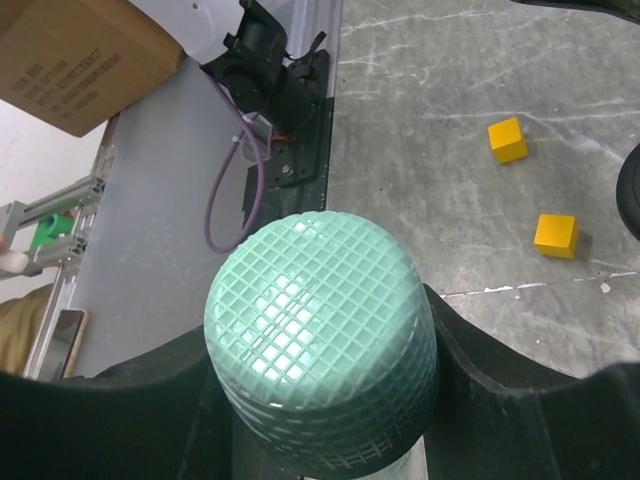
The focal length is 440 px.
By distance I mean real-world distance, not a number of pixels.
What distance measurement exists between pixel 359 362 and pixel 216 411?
3.4cm

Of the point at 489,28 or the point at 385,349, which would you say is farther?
the point at 489,28

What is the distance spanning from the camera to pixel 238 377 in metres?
0.073

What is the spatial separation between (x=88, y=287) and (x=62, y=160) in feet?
3.985

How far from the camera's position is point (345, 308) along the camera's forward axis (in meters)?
0.069

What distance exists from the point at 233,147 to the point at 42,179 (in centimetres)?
144.2

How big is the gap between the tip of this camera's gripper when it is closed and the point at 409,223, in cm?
27.4

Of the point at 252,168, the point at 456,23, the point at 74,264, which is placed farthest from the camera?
the point at 74,264

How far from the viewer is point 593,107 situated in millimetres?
341

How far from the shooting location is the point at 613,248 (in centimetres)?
29.5

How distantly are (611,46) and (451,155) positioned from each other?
164 mm

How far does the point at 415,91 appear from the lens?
0.468 metres

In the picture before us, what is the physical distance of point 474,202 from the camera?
376 millimetres

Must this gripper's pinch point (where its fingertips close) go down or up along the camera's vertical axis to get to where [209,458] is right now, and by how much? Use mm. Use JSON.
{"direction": "down", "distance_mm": 21}

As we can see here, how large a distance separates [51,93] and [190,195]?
0.452 metres

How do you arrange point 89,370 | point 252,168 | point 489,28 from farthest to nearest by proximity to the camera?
point 89,370
point 252,168
point 489,28

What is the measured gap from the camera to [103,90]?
2.853 ft

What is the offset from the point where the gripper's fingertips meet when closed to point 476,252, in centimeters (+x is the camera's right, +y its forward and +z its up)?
(12.4, 20.9, 0.7)

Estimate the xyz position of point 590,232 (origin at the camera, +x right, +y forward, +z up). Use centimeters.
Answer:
(20.4, 30.8, 0.6)

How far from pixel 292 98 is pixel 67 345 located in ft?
1.614

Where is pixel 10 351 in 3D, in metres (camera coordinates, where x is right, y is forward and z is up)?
(-0.594, 0.893, -0.215)

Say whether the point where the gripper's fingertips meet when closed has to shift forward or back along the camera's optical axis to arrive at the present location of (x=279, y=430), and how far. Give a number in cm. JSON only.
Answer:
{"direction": "back", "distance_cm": 7.5}

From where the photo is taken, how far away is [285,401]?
0.068 meters

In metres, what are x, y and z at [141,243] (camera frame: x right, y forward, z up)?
(-0.266, 0.679, -0.005)

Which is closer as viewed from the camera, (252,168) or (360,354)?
(360,354)

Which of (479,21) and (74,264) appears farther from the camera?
(74,264)

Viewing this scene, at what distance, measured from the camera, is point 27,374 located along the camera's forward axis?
2.387ft
